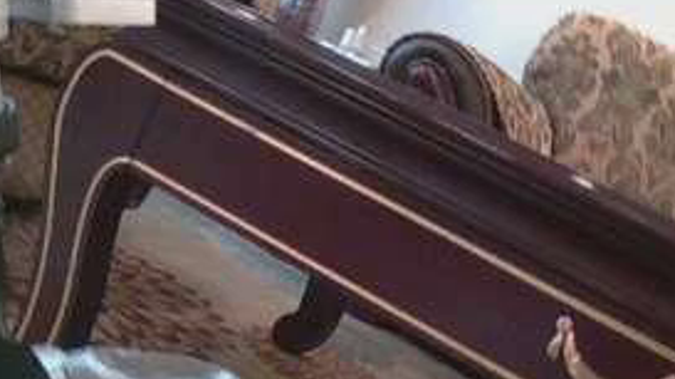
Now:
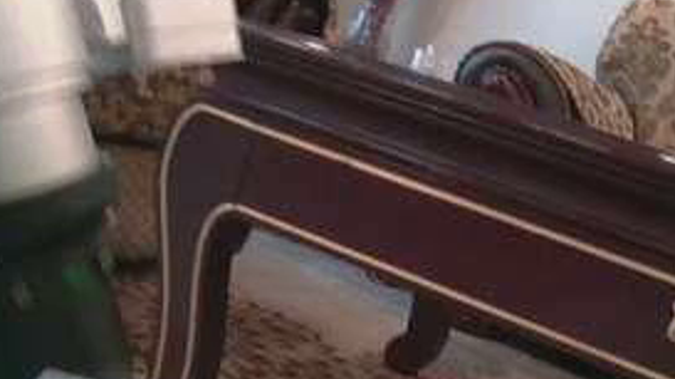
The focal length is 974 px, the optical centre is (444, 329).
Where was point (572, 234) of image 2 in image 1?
[468, 237]
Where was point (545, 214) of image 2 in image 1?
[443, 213]
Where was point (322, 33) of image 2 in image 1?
out of view
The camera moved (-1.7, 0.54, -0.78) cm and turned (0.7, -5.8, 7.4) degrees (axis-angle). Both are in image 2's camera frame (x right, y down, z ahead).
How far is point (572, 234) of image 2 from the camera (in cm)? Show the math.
Same point in image 1: (468, 237)
Lens distortion: small
Corrected for the turn = (468, 237) rotated by (-0.7, 5.8, -7.4) degrees = (555, 240)
Disparity in x = 555 - 572 = -17 px
Pixels from centre = 555 - 444 = 111 px
Depth = (focal length * move right - pixels from centre * move ahead) / disparity = (974 * (-1.7) - 111 * (-0.78)) / (-17) = (-1655.8 - (-86.58)) / (-17) = -1569.22 / (-17) = 92.3 cm
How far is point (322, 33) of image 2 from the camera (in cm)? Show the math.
Same point in image 1: out of view, so can't triangulate
Depth ≈ 198.7 cm
